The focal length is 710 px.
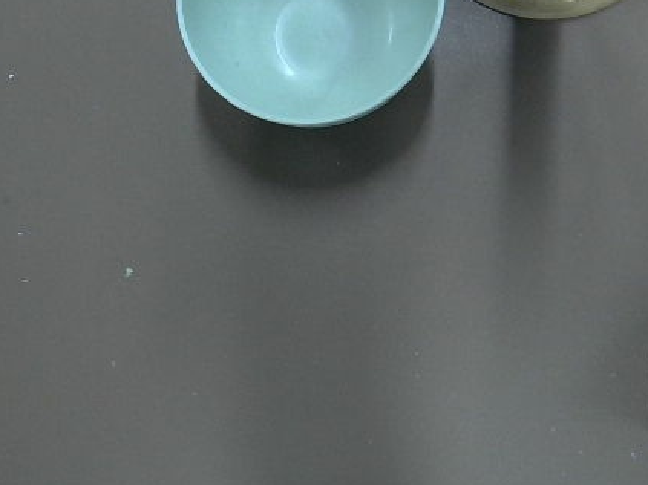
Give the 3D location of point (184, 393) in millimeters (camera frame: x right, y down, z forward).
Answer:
(-78, 85, 402)

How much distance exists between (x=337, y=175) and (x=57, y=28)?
0.190 m

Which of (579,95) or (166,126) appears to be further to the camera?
(166,126)

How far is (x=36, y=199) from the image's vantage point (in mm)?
422

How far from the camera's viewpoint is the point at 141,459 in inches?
15.82

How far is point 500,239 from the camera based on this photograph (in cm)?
38.6

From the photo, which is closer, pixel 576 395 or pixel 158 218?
pixel 576 395

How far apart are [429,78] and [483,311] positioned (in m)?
0.134

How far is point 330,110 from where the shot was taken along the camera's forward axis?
0.380 meters

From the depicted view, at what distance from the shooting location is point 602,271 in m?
0.377

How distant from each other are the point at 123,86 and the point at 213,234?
103mm

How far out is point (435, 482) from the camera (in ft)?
1.246

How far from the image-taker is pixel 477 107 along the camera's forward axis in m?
0.393

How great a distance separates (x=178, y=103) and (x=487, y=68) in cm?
17.8

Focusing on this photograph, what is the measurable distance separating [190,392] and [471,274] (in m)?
0.170

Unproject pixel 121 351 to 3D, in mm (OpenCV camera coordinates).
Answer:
(-114, 62, 408)

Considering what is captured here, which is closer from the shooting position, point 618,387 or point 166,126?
point 618,387

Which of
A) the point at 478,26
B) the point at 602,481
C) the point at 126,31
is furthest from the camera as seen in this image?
the point at 126,31

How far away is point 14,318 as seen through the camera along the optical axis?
418mm

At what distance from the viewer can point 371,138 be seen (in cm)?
40.0

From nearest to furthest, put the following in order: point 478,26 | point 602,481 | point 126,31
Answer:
point 602,481, point 478,26, point 126,31

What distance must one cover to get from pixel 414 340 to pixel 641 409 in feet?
0.412

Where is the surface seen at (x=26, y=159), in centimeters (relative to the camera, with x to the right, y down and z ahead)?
(-17.3, -4.8, 42.5)
